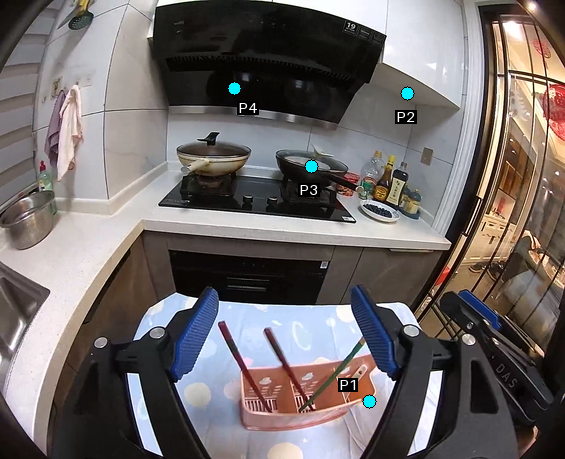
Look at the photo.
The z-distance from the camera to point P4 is 32.8 in.
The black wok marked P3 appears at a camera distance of 31.6 in.
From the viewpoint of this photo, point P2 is 34.4 in away.
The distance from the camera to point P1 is 11.3 in.
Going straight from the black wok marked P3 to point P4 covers 20.8 in.
